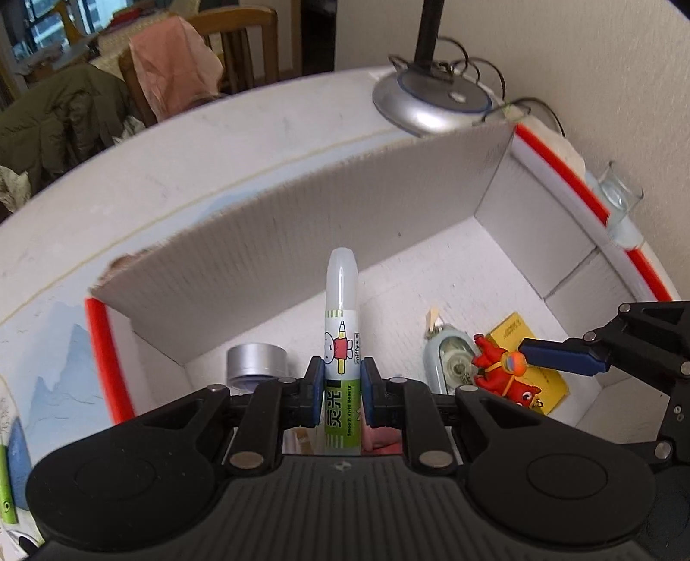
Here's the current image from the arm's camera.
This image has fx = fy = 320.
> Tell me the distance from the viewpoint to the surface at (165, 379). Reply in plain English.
Estimated at 15.7 centimeters.
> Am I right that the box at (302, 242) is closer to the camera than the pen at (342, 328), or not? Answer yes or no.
no
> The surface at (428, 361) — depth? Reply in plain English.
20.7 centimeters from the camera.
